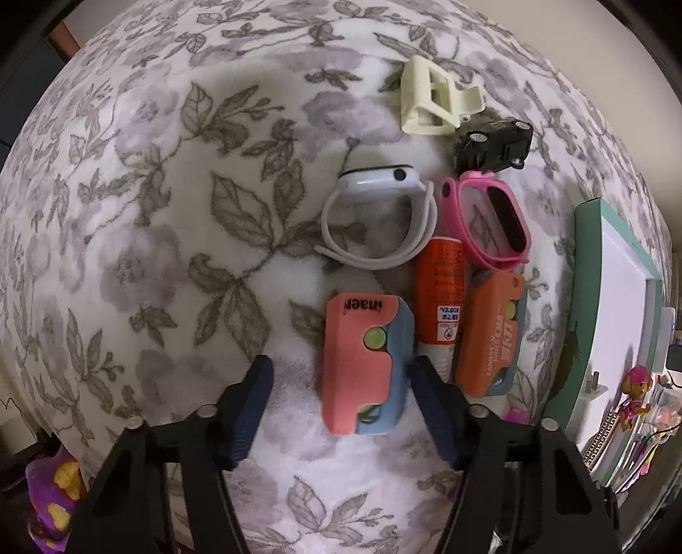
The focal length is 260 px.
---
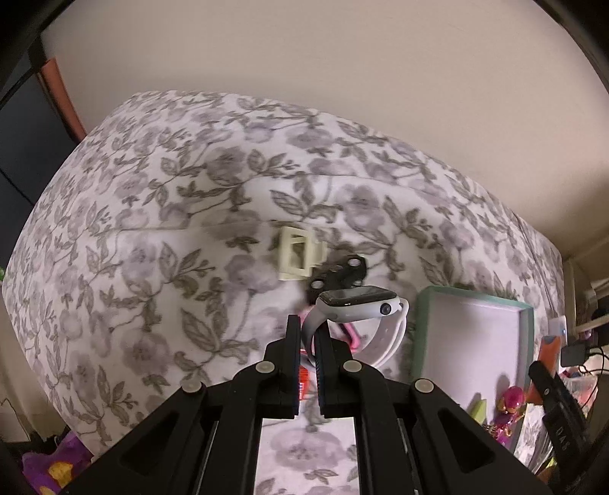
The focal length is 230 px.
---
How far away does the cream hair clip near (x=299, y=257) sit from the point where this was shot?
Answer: It's 23.7 centimetres away.
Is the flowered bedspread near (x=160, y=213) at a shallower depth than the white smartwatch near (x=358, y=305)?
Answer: no
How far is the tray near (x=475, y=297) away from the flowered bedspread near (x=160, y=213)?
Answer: My estimate is 42.3 centimetres.
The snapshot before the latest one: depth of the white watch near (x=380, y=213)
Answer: I'd estimate 13.2 centimetres.
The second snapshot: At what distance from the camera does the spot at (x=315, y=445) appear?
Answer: About 18.6 centimetres.
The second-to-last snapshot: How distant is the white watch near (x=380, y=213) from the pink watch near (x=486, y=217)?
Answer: Straight line: 6.8 centimetres.
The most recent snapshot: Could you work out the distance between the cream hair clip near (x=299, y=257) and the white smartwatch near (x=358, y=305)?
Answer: I'd say 14.0 centimetres.
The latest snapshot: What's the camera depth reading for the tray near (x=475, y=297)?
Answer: Depth: 23.3 centimetres.
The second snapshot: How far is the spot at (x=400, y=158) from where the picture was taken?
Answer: Around 33.3 centimetres.
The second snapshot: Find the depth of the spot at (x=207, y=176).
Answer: Its depth is about 29.4 centimetres.
